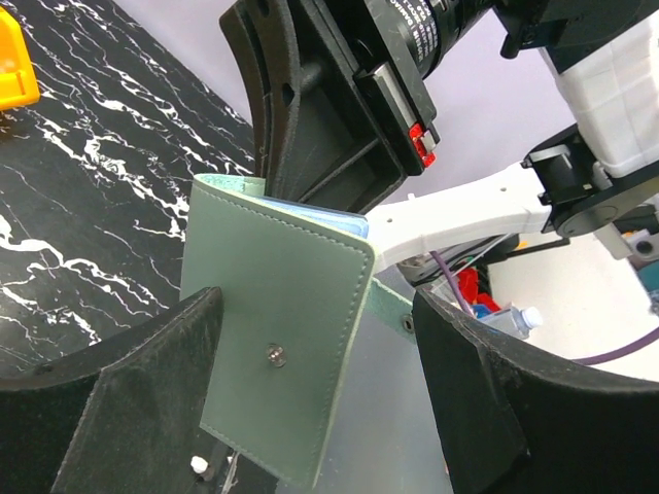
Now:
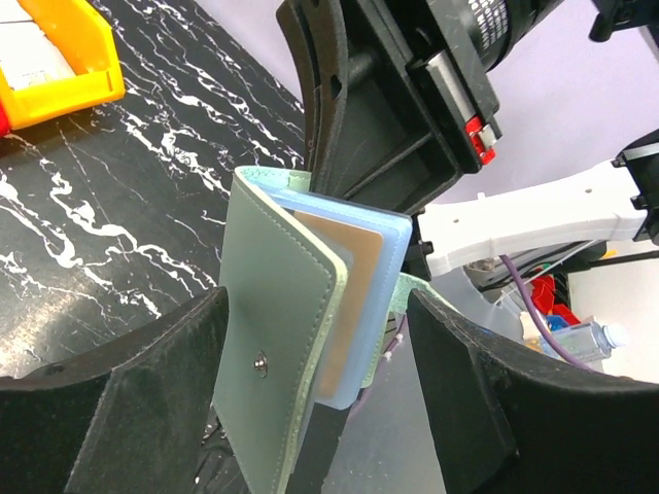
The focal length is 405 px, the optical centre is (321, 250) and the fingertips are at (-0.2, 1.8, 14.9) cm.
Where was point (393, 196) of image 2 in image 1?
[344, 199]
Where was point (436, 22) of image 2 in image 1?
[380, 35]
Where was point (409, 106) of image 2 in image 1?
[356, 113]
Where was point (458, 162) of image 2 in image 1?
[402, 165]
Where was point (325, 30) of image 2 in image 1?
[276, 39]
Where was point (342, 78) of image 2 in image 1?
[294, 86]
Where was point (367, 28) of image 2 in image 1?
[316, 38]
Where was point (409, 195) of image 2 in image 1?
[358, 197]
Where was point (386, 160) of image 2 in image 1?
[337, 164]
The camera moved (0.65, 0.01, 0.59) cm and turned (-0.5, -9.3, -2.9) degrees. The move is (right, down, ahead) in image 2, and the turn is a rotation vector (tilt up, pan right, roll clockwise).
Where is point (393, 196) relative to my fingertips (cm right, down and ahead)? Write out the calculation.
In image 1: (344, 199)
Lens distortion: too large to triangulate
Depth ≈ 18.0 cm
Right of the camera = (x − centre x) × depth ÷ focal length = (393 − 321) × 18.0 ÷ 405 = 3.2 cm
Down from the camera = (y − centre y) × depth ÷ focal length = (196 − 250) × 18.0 ÷ 405 = -2.4 cm
From the fingertips = (right, down, depth) − fingertips = (3.2, -2.4, 18.0) − (-0.2, 1.8, 14.9) = (3.4, -4.2, 3.1) cm
Is that point where the fingertips would close? no
